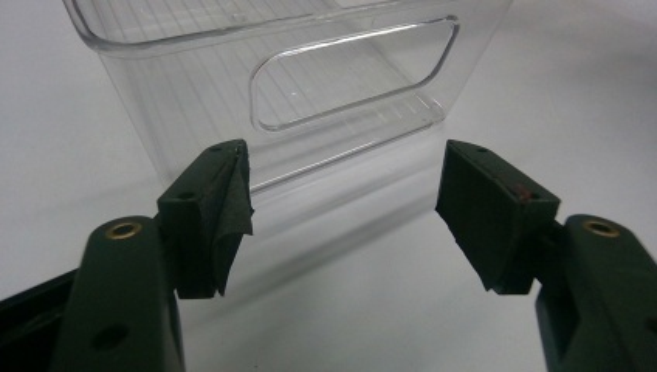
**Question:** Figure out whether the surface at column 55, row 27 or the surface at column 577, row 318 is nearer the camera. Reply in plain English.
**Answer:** Of the surface at column 577, row 318 and the surface at column 55, row 27, the lower depth value goes to the surface at column 577, row 318.

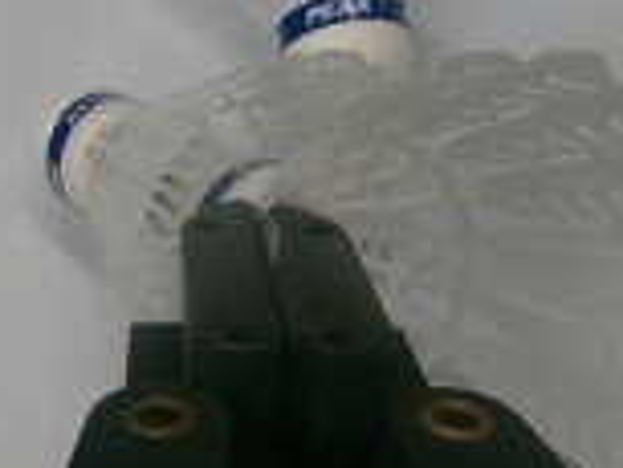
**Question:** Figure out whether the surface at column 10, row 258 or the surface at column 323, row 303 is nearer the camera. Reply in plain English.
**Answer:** Of the surface at column 323, row 303 and the surface at column 10, row 258, the lower depth value goes to the surface at column 323, row 303.

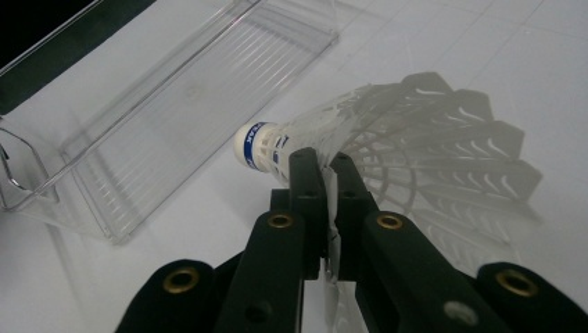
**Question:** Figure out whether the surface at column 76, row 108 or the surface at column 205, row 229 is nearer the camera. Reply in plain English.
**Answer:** Of the surface at column 205, row 229 and the surface at column 76, row 108, the lower depth value goes to the surface at column 205, row 229.

